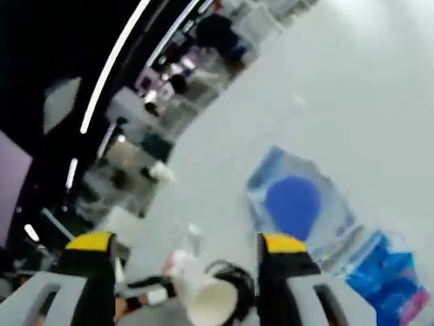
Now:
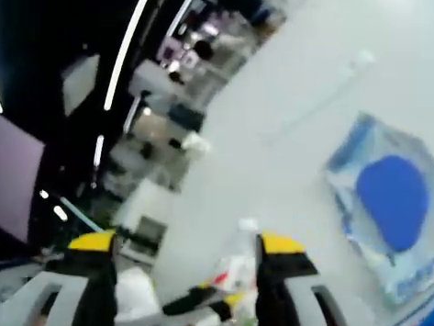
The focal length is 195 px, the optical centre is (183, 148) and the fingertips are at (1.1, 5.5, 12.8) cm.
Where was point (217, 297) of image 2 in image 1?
[166, 280]
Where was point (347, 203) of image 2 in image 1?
[258, 213]
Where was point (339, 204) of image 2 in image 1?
[252, 214]
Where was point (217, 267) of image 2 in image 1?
[167, 262]
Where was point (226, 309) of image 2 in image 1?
[171, 288]
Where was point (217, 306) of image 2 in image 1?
[165, 284]
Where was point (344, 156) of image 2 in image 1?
[258, 177]
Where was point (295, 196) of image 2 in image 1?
[226, 209]
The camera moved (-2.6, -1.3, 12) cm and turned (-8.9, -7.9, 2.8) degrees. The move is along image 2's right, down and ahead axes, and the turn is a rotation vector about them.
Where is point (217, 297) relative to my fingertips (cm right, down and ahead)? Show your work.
In image 1: (166, 280)
Lens distortion: too large to triangulate
Estimated depth ≈ 21.5 cm
Right of the camera ≈ 4.7 cm
Down from the camera ≈ 21.1 cm
Offset = (right, down, depth) - fingertips = (4.7, 21.1, 21.5) - (1.1, 5.5, 12.8) = (3.6, 15.6, 8.7) cm
Between the fingers? no
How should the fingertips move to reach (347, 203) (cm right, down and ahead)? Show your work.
In image 1: (258, 213)
Lens distortion: too large to triangulate
Estimated depth ≈ 15.9 cm
Right of the camera ≈ 18.9 cm
Down from the camera ≈ 6.3 cm
Offset = (right, down, depth) - fingertips = (18.9, 6.3, 15.9) - (1.1, 5.5, 12.8) = (17.8, 0.8, 3.1) cm
Between the fingers? no
